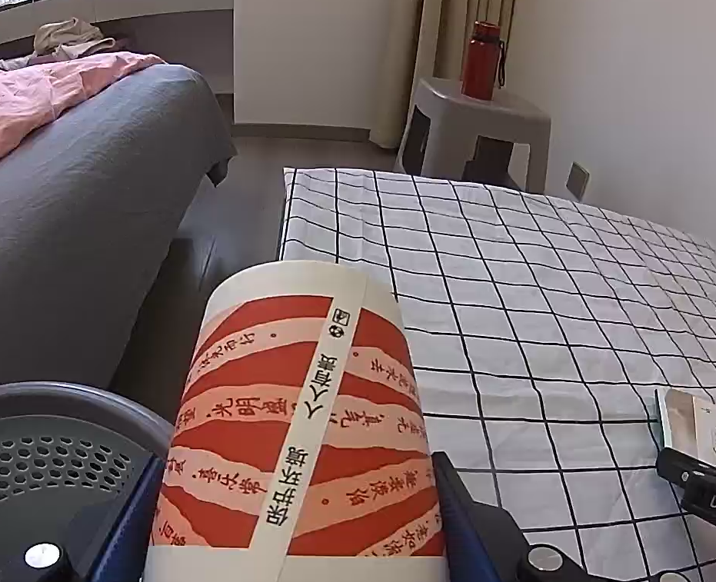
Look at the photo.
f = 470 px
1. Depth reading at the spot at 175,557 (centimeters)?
around 6.7 cm
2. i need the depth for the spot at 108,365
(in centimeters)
around 56.0 cm
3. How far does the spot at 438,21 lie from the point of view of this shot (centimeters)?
around 152.0 cm
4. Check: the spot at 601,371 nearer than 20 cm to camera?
no
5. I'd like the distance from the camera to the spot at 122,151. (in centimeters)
around 60.9 cm
